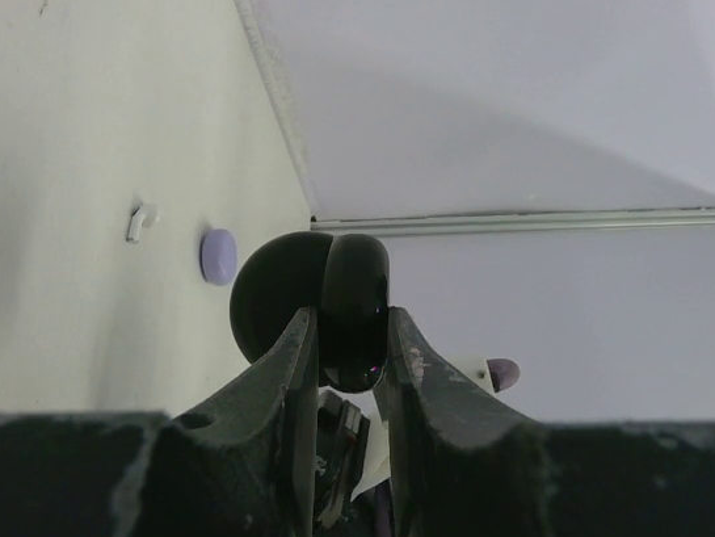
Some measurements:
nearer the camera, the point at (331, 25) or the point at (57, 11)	the point at (57, 11)
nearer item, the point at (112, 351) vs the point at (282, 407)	the point at (282, 407)
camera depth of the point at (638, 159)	85.8 cm
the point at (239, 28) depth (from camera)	55.4 cm
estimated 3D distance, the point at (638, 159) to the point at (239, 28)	68.7 cm
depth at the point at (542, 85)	68.2 cm
